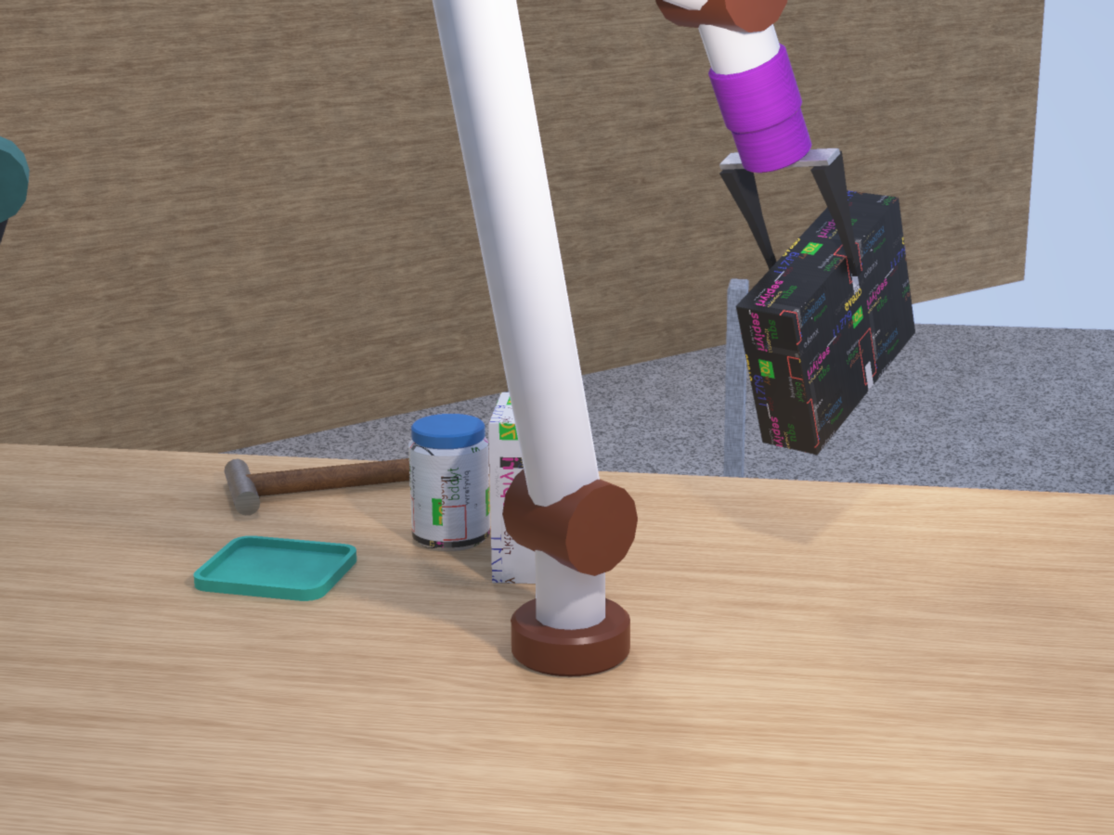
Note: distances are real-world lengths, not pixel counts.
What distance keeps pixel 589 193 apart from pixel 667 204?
1.053 feet

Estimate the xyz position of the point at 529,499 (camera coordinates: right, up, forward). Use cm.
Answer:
(-2.3, -6.8, 143.9)

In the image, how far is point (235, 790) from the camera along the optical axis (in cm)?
127.4

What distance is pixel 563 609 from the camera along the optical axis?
1450 millimetres

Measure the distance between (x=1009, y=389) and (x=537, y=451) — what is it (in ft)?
13.885

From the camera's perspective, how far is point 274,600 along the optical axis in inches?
63.17

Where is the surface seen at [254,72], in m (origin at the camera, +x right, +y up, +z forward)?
(-0.812, 0.927, 4.650)

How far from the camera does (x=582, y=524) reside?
4.620ft

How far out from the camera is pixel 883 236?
5.228 ft

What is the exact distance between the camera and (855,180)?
20.003 ft

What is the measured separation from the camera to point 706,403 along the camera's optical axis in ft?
17.305

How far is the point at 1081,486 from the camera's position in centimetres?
453.9

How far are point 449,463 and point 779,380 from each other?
13.49 inches

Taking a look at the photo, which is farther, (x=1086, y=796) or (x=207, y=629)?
(x=207, y=629)

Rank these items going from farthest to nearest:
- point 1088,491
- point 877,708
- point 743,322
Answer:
point 1088,491
point 743,322
point 877,708

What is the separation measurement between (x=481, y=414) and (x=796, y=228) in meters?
1.471

